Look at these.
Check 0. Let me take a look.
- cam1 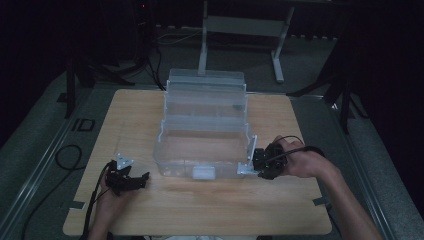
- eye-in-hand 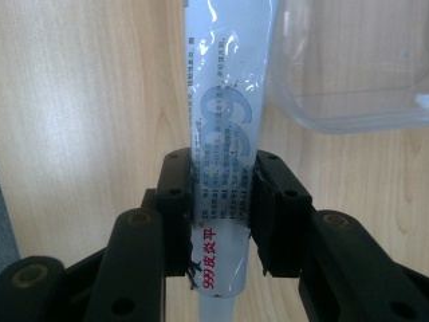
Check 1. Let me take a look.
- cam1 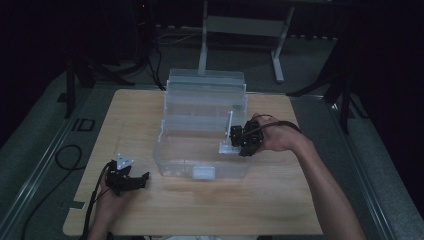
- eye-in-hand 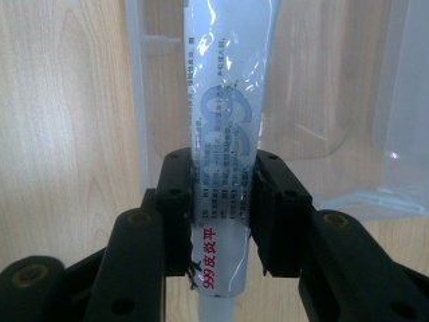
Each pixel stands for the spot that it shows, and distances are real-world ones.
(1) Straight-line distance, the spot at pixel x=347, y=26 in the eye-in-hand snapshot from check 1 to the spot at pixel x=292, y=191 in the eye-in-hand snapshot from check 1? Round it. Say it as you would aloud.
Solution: twenty-two centimetres
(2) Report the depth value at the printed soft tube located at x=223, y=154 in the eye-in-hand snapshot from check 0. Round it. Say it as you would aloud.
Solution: nine centimetres
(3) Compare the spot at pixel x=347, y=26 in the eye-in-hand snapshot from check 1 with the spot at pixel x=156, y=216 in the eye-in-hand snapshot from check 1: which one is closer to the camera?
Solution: the spot at pixel x=156, y=216 in the eye-in-hand snapshot from check 1
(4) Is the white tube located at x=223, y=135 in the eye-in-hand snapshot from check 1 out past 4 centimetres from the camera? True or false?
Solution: true
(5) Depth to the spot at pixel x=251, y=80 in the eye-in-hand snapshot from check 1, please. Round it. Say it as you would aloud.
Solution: eight centimetres
